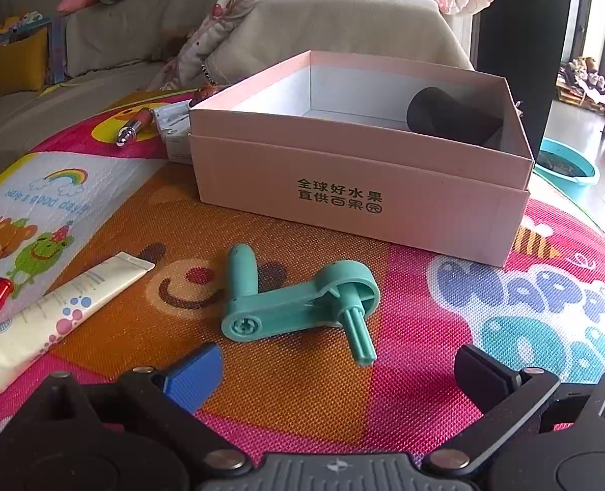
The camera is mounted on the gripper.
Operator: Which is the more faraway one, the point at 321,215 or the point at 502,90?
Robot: The point at 502,90.
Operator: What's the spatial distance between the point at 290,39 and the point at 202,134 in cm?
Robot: ~31.2 cm.
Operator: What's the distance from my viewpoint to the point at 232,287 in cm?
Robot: ~17.2 cm.
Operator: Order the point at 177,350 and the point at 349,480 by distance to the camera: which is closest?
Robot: The point at 349,480.
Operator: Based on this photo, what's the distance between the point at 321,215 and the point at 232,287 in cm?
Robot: ~7.4 cm.
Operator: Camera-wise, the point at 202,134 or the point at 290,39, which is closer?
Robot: The point at 202,134.
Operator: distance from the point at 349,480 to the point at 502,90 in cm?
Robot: ~33.1 cm.
